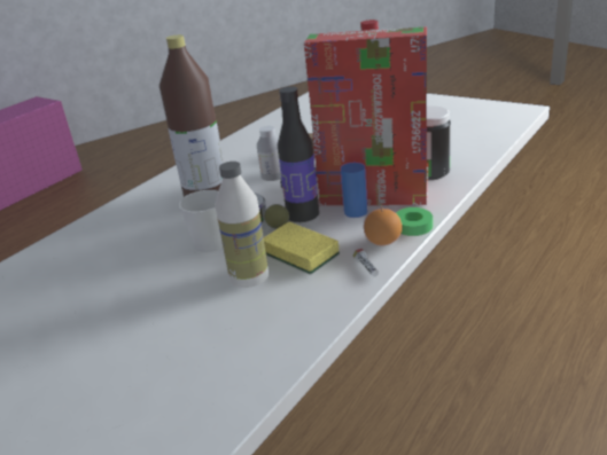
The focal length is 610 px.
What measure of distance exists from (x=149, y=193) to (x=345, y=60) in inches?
19.81

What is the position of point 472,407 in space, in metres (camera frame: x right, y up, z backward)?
(0.452, -0.483, -1.661)

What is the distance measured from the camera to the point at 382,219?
952 mm

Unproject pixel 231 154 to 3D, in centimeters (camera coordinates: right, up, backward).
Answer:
(-16.2, 16.5, -137.1)

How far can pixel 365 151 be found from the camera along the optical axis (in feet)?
3.441

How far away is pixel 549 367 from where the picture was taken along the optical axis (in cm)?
175.8

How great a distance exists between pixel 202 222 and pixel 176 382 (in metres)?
0.296

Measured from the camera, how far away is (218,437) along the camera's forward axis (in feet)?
2.236

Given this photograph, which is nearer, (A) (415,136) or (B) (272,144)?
(A) (415,136)

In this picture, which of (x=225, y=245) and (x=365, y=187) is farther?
(x=365, y=187)

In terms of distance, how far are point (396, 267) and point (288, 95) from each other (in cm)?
31.9

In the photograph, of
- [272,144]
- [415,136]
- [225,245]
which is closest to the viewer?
[225,245]

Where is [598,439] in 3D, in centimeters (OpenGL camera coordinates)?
(72.9, -52.4, -153.5)

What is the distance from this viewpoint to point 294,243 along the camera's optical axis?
3.168 feet

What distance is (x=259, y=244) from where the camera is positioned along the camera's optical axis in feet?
2.957

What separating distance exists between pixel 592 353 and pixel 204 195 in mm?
1321

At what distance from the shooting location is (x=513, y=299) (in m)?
2.032

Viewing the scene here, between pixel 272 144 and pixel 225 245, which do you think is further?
pixel 272 144

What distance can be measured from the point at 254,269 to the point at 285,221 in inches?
6.32

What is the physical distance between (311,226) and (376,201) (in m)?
0.130

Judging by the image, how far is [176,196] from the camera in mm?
1214

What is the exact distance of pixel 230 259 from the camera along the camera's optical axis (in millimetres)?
904

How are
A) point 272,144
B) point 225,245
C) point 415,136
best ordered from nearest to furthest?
point 225,245
point 415,136
point 272,144
